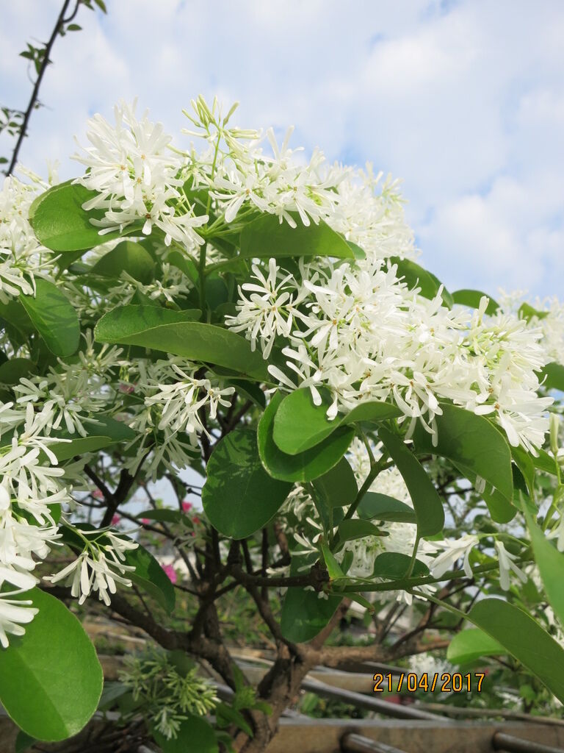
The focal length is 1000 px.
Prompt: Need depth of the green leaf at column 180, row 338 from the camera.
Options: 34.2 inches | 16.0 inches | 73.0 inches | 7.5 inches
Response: 16.0 inches

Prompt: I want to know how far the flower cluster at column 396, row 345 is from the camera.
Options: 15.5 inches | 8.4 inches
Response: 15.5 inches

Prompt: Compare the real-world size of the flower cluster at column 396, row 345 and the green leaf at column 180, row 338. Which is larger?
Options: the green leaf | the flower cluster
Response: the flower cluster

